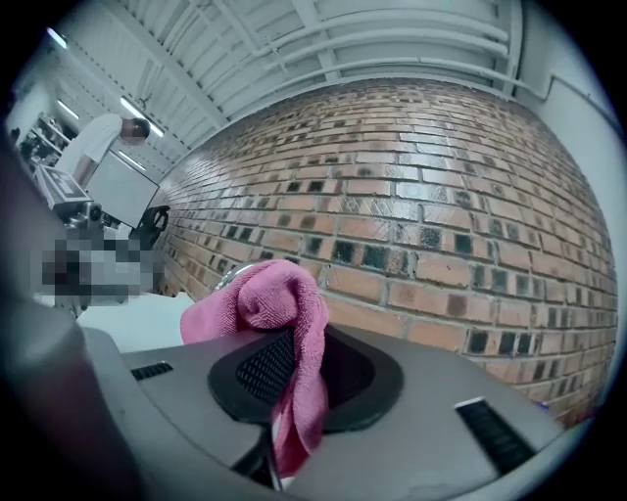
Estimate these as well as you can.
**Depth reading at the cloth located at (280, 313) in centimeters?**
8.6 cm.

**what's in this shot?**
A fisheye view of a pink cloth above a grey surface with a black mesh-lined recess, with a brick wall behind, a white ceiling with pipes above, and a person and equipment off to the left.

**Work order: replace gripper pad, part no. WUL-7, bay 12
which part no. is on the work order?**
WUL-7

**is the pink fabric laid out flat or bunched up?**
It's bunched up and draped, with one end hanging down.

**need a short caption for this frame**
Pink cloth in front of a brick wall

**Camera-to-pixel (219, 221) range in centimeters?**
54.4 cm.

